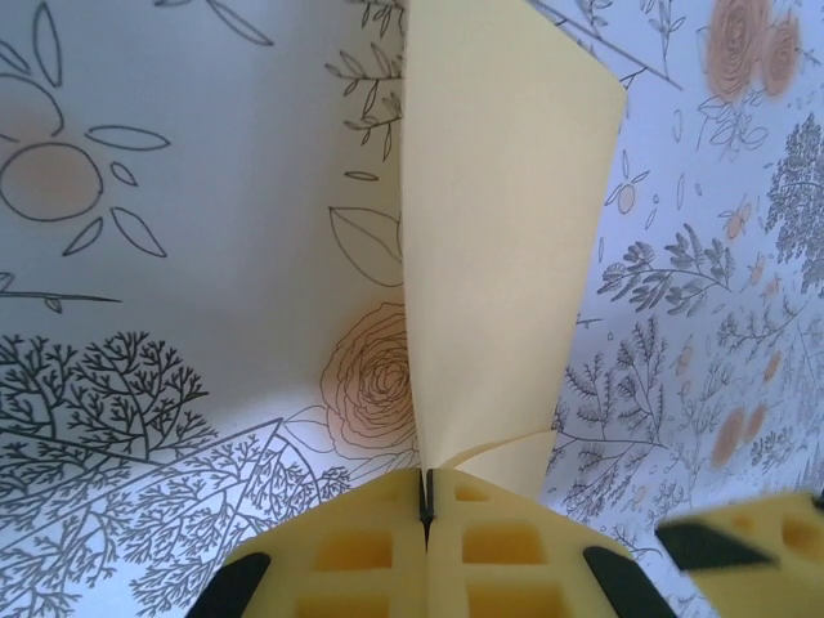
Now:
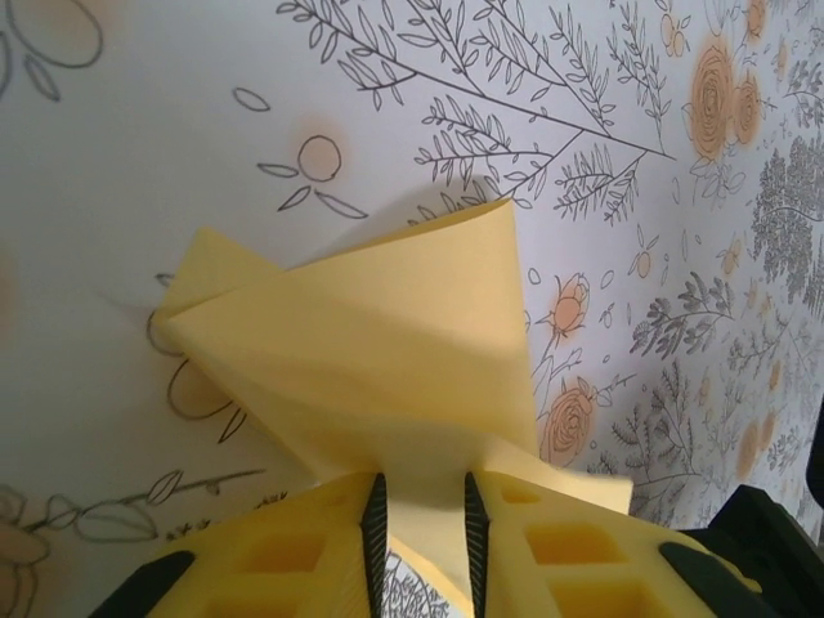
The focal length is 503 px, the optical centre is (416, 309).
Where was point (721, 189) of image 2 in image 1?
[735, 141]
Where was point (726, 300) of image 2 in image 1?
[725, 268]
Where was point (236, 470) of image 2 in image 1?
[84, 292]
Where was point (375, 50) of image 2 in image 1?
out of view
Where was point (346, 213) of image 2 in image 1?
[247, 34]
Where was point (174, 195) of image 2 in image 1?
out of view
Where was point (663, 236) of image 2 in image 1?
[655, 173]
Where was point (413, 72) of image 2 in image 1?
out of view
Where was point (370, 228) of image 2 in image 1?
[275, 60]
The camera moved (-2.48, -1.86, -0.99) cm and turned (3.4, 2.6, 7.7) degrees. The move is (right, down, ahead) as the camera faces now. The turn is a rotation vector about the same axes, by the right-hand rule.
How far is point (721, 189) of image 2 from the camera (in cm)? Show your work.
Match in image 1: (735, 141)
Lens distortion: small
With the camera's turn undone = (735, 141) rotated by (-3.4, -2.6, -7.7) degrees = (676, 140)
Disparity in y = 140 - 189 = -49 px
Pixels from centre = 140 - 309 = -169 px
Depth = (focal length * move down - pixels from centre * move ahead) / disparity = (503 * (-1.86) - (-169) * (-0.99)) / (-49) = (-935.58 - 167.31) / (-49) = -1102.89 / (-49) = 22.5 cm
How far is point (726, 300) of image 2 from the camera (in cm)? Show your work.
Match in image 1: (725, 268)
Lens distortion: small
With the camera's turn undone = (725, 268) rotated by (-3.4, -2.6, -7.7) degrees = (687, 260)
Disparity in y = 260 - 300 = -40 px
Pixels from centre = 260 - 309 = -49 px
Depth = (focal length * move down - pixels from centre * move ahead) / disparity = (503 * (-1.86) - (-49) * (-0.99)) / (-40) = (-935.58 - 48.51) / (-40) = -984.09 / (-40) = 24.6 cm
